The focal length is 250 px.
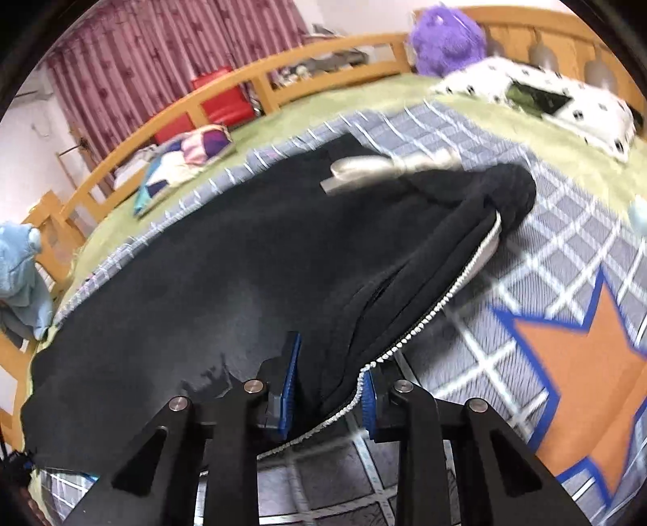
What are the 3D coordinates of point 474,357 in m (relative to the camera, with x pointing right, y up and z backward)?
(0.089, -0.055, -0.121)

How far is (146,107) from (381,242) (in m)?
2.499

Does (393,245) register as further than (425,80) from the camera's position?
No

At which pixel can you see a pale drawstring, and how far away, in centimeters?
[363,169], 24.4 centimeters

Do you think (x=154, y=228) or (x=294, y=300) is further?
(x=154, y=228)

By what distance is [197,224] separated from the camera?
0.335m

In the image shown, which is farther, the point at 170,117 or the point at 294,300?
the point at 170,117

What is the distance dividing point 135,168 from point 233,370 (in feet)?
6.789

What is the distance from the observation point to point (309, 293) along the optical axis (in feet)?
0.532

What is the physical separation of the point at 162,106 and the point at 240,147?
1.797 meters

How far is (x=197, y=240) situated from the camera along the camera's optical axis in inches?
11.80

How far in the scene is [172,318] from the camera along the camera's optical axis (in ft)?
0.602

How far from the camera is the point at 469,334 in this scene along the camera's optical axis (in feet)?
0.433

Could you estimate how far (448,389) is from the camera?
0.376 feet

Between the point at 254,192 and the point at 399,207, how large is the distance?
221 millimetres

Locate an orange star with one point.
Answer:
(583,363)

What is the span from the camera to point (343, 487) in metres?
0.093

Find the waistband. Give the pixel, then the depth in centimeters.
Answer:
[502,189], 12.8 centimeters

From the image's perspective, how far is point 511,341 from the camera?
0.384ft

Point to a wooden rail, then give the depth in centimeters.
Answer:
(283, 76), 144.1 centimeters

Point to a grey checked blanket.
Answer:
(566, 226)

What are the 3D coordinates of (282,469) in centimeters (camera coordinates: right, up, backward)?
(-2.5, -12.0, -10.9)
